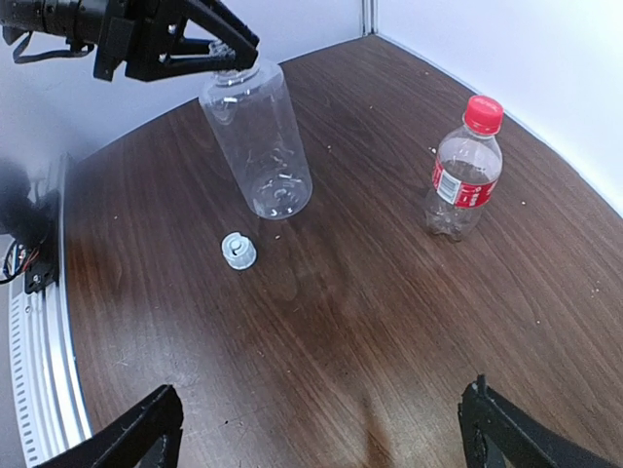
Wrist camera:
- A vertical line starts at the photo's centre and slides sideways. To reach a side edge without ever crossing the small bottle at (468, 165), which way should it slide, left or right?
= left
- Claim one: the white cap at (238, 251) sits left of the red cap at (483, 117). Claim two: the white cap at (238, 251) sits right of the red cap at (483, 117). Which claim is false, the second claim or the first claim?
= the second claim
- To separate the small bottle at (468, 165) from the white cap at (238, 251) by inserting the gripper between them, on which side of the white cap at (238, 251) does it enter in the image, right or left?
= right
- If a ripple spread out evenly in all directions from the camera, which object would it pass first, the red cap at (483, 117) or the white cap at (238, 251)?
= the red cap
